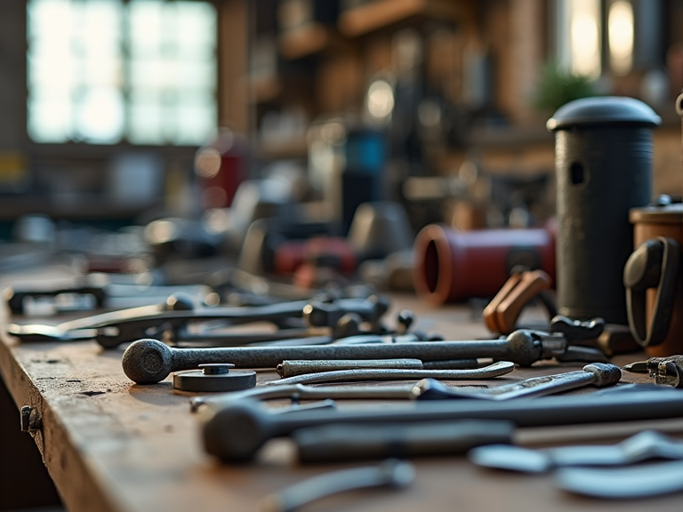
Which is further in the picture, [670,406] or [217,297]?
[217,297]

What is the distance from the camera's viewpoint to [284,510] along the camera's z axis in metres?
0.50

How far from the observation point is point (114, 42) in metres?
6.79

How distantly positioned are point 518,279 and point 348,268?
3.20ft

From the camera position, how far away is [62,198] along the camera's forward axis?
6.26m

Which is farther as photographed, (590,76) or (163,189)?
(163,189)

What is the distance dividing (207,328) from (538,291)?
509 millimetres

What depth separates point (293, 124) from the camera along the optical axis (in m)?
5.80

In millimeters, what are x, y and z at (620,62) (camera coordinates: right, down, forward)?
(916, -636, 2951)

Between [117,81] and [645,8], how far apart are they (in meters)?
4.84

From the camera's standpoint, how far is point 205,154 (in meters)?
4.38

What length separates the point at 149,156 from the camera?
6.63 metres

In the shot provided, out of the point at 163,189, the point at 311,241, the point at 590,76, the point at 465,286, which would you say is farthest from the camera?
the point at 163,189

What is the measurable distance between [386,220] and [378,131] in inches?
23.6

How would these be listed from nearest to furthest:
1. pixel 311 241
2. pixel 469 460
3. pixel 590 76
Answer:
pixel 469 460, pixel 311 241, pixel 590 76

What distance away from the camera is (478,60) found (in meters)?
3.65

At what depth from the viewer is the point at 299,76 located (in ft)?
19.6

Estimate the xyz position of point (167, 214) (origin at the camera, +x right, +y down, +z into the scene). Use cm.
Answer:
(-88, -21, 461)

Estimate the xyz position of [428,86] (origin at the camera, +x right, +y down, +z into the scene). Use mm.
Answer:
(379, -739, 3938)

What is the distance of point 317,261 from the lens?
2.11 m

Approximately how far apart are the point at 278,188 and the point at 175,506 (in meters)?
3.31

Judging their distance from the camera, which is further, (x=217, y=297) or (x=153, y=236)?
(x=153, y=236)

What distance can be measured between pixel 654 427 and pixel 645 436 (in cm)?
10
